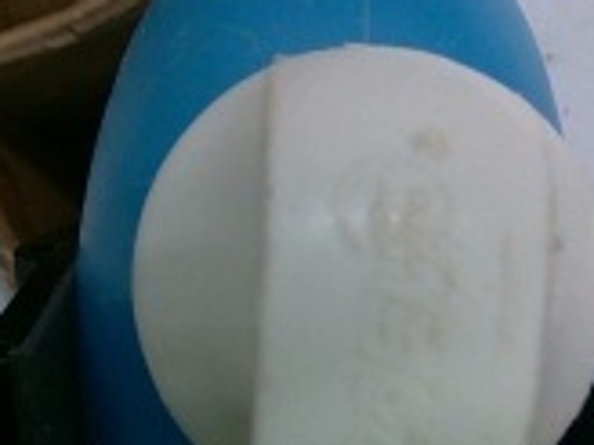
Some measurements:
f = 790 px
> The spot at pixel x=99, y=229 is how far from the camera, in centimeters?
Approximately 8.8 cm.
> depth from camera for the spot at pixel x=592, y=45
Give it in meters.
Approximately 0.321 m.
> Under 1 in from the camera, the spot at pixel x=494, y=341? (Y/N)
N.
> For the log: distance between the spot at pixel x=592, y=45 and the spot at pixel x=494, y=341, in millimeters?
Approximately 288 mm.
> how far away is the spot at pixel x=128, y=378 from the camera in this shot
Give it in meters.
Approximately 0.085 m.
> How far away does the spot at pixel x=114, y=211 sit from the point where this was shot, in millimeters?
Approximately 86 mm.
